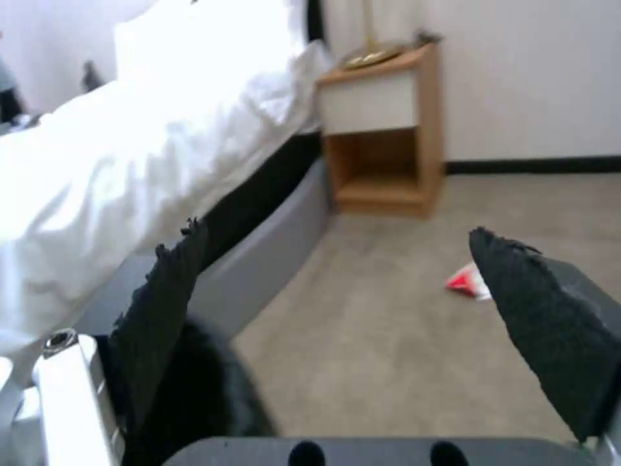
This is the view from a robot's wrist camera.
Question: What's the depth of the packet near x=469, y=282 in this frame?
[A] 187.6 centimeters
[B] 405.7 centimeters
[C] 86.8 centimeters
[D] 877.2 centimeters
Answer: [C]

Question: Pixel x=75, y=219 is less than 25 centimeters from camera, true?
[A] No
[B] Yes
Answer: [A]

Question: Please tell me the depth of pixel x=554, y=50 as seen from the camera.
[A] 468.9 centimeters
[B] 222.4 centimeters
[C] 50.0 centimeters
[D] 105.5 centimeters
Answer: [D]

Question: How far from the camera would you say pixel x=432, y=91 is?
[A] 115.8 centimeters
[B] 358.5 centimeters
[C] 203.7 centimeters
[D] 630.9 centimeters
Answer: [A]

